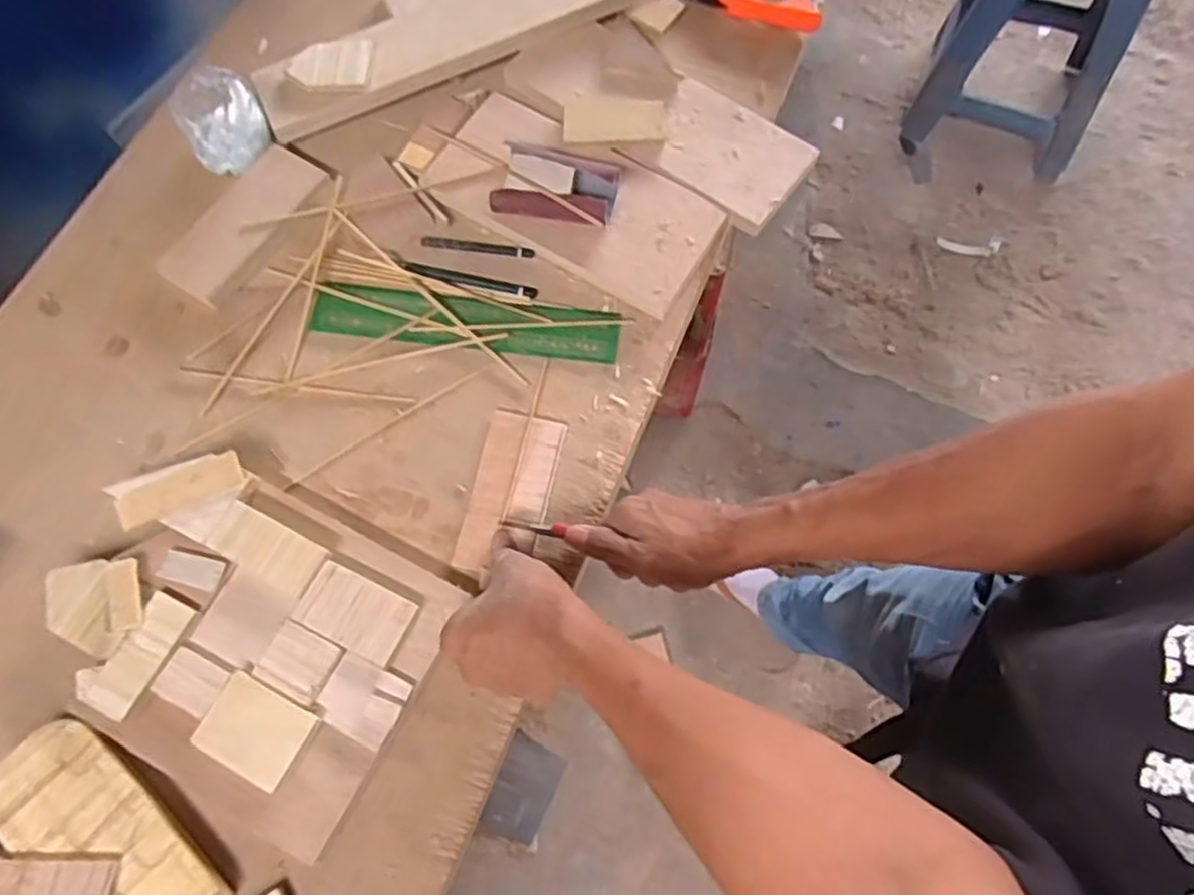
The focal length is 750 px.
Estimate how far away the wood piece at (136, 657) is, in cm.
50.2
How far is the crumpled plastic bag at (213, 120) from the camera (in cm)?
65.9
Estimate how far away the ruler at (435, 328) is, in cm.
62.5
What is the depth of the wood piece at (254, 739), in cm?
49.4
